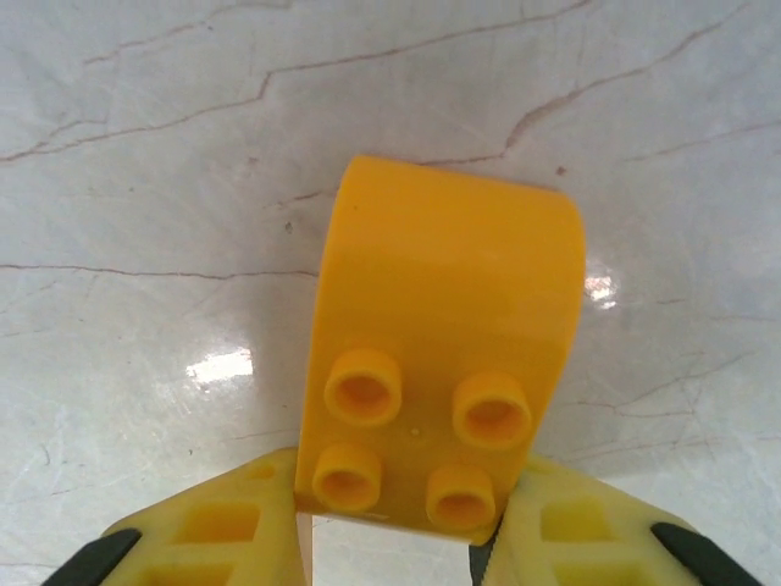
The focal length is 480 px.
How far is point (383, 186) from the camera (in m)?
0.061
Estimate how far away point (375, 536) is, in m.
0.105
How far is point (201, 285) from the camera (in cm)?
8.0
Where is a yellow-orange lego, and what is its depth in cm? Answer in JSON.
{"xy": [448, 298], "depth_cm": 5.7}
